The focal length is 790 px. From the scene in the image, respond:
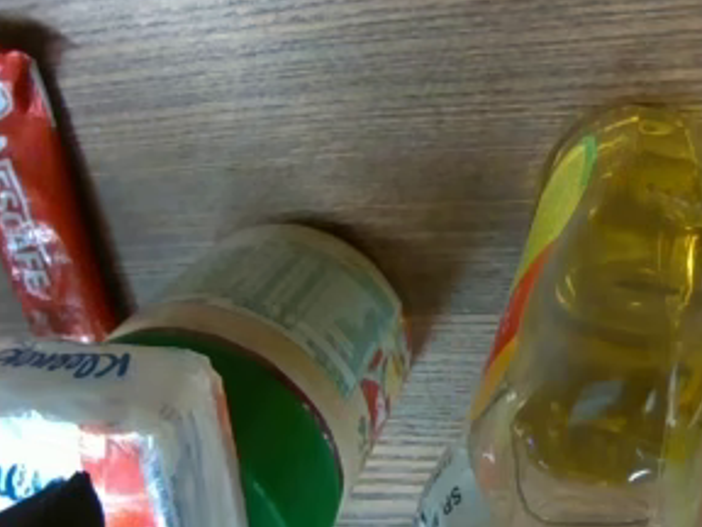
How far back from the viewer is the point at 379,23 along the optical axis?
19.0cm

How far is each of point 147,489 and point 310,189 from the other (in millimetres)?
108

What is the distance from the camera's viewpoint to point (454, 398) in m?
0.233

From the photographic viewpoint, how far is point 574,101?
181 millimetres

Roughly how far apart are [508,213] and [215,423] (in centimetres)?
9.6

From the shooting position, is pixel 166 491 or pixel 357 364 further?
pixel 357 364

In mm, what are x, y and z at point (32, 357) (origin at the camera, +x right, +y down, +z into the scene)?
(-52, 15, 142)

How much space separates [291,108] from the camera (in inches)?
8.22

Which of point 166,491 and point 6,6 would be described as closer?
point 166,491

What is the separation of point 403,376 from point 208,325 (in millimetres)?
65

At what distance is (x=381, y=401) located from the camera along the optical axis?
19.8 cm

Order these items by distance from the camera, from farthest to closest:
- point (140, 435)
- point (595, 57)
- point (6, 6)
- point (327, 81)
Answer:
1. point (6, 6)
2. point (327, 81)
3. point (595, 57)
4. point (140, 435)

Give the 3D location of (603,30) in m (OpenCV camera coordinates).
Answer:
(0.057, -0.053, 0.172)

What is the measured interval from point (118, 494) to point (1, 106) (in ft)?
0.460

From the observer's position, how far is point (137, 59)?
218mm

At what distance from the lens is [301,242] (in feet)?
0.690

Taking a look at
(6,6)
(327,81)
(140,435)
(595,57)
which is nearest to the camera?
(140,435)

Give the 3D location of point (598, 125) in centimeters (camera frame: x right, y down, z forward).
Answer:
(5.5, -3.0, 16.7)

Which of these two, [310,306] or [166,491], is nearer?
[166,491]

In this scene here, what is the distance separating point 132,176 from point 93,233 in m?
0.026

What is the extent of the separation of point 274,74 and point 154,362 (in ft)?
0.311

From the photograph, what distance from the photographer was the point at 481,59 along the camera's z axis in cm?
18.5

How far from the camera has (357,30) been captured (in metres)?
0.193
